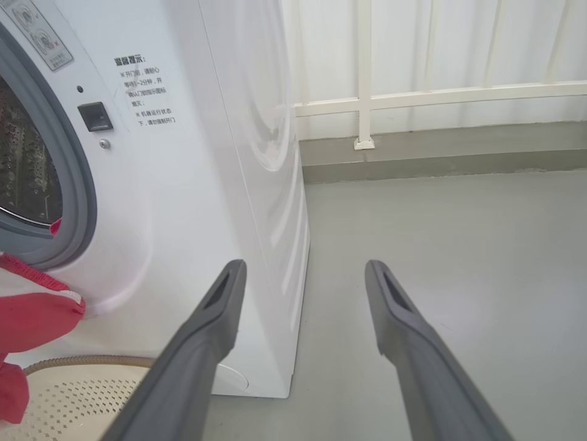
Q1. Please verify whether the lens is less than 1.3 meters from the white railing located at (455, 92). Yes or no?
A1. yes

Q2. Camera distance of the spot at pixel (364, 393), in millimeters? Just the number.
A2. 458

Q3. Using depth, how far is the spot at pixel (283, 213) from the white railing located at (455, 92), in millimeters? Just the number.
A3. 876

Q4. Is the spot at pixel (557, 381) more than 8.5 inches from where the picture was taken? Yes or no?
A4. yes

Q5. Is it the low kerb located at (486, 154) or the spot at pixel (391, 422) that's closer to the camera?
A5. spot at pixel (391, 422)

